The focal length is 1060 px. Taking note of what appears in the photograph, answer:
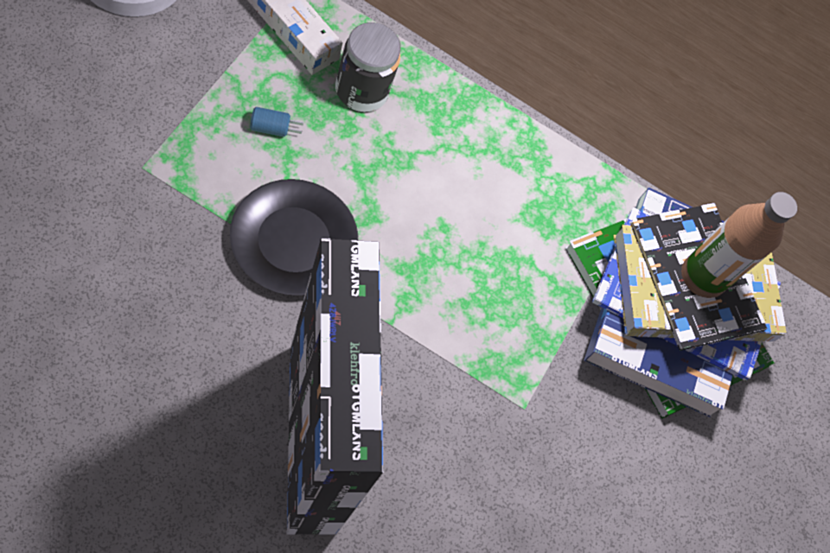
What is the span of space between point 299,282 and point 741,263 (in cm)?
50.8

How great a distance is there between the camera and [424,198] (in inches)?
53.43

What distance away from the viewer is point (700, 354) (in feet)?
4.189

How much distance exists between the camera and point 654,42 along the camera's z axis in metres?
2.679

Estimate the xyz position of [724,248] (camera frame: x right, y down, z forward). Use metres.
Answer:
(0.342, -0.031, 1.171)

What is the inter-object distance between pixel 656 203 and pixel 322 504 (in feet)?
2.018

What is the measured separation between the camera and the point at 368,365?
93.1cm

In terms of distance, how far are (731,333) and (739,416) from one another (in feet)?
0.448

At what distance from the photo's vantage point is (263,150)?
1.337 m

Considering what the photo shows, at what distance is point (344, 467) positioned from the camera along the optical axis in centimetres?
89.0

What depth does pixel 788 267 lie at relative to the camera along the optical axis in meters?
2.489

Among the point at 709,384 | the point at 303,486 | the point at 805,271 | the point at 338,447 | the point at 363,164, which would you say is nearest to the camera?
the point at 338,447

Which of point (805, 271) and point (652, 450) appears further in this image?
point (805, 271)

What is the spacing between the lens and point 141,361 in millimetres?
1200

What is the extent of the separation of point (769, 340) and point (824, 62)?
1730mm

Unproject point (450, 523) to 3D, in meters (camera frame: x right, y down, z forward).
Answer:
(0.040, 0.280, 1.198)

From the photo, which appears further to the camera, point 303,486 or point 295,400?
point 295,400
